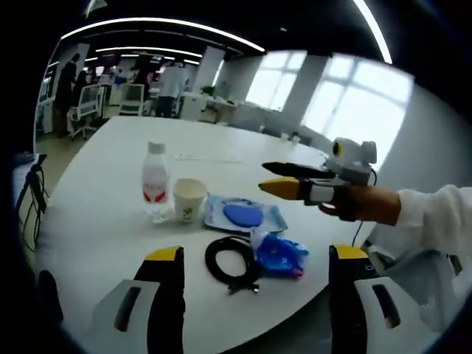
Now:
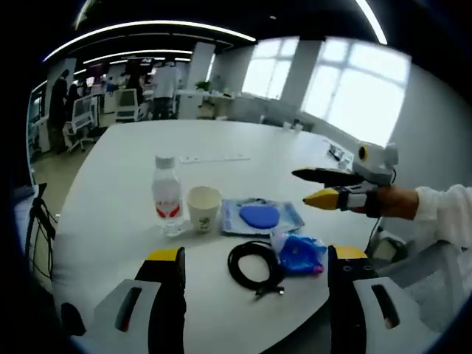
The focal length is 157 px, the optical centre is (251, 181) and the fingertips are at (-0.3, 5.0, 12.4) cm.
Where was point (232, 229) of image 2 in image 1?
[213, 223]
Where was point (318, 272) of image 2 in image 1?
[298, 275]
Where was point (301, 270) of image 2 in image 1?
[279, 270]
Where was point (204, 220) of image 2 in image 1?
[187, 210]
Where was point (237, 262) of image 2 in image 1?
[214, 255]
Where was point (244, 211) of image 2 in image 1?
[228, 208]
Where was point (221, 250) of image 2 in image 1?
[200, 242]
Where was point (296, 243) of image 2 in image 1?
[276, 243]
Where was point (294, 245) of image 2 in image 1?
[274, 246]
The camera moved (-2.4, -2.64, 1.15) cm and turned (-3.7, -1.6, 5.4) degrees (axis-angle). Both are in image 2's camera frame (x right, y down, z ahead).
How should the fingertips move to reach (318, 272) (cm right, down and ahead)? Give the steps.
In image 1: (298, 275)
Lens distortion: too large to triangulate
Estimated depth ≈ 28.3 cm
Right of the camera ≈ 15.1 cm
Down from the camera ≈ 20.3 cm
Offset = (right, down, depth) − fingertips = (15.1, 20.3, 28.3) − (-0.3, 5.0, 12.4) = (15.4, 15.3, 15.9) cm
Is that point where the fingertips would close? no
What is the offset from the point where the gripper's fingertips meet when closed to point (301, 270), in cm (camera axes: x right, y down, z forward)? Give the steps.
In image 1: (279, 270)
Lens distortion: too large to triangulate
Estimated depth ≈ 27.2 cm
Right of the camera ≈ 10.2 cm
Down from the camera ≈ 18.2 cm
Offset = (right, down, depth) − fingertips = (10.2, 18.2, 27.2) − (-0.3, 5.0, 12.4) = (10.5, 13.2, 14.8) cm
Is that point where the fingertips would close? no
